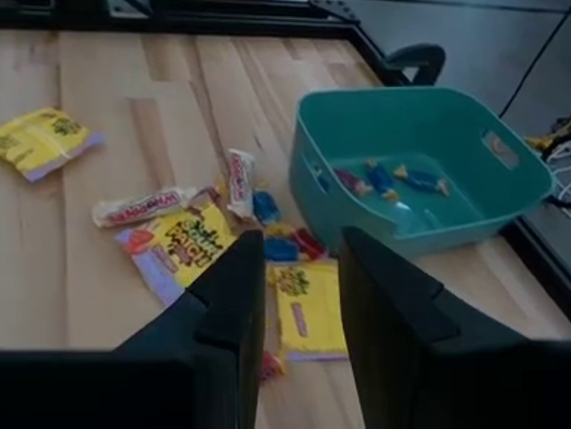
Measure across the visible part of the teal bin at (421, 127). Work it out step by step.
Real span: about 21.9 cm
Opposite edges: (290, 173), (549, 173)
Apparent span = 549 - 290 = 259 px
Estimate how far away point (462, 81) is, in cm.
247.3
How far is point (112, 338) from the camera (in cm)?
30.7
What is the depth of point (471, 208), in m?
0.460
